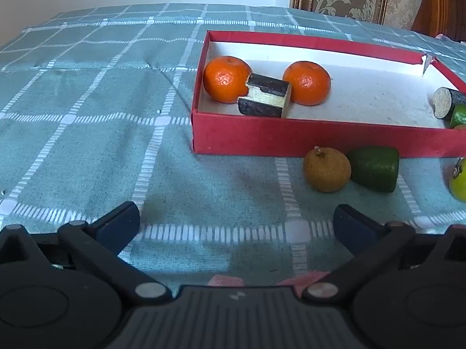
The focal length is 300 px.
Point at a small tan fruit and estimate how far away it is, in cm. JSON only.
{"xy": [327, 167], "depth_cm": 17.0}
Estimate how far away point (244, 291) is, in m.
0.06
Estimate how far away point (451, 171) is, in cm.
20.0
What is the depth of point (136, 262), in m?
0.13
